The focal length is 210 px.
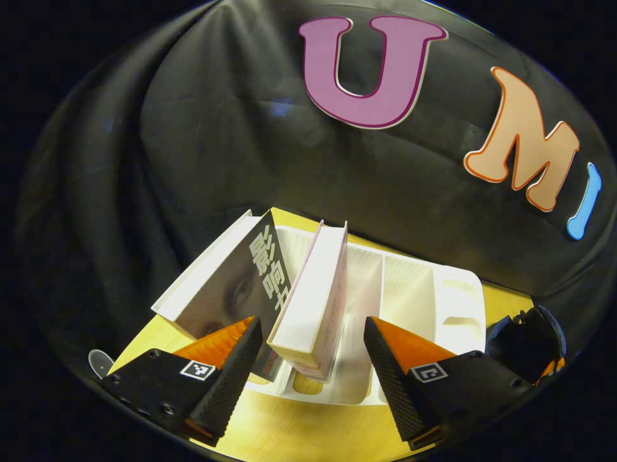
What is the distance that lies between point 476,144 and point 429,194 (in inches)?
6.45

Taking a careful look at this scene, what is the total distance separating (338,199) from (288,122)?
229mm

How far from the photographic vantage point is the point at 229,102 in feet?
1.14

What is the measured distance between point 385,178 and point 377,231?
0.17m

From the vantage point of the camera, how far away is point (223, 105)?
0.35 meters

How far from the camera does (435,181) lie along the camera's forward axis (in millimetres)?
347

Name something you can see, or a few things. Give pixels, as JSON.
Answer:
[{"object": "pink book", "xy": [312, 301]}, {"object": "dark book", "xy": [230, 283]}]

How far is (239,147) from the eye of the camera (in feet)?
1.42

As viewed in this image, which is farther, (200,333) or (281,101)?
(281,101)

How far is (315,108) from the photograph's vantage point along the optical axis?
0.34 m

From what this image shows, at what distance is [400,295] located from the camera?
1.020ft

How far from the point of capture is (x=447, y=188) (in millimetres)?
344

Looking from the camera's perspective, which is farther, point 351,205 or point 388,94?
point 351,205

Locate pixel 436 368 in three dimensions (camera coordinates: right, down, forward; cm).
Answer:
(5.5, 6.9, 5.7)

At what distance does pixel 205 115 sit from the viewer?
35.8 centimetres

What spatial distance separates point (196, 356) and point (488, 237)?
586mm

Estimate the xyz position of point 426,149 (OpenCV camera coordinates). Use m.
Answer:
(0.217, -0.175, 0.309)

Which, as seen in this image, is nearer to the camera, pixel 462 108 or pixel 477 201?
pixel 462 108
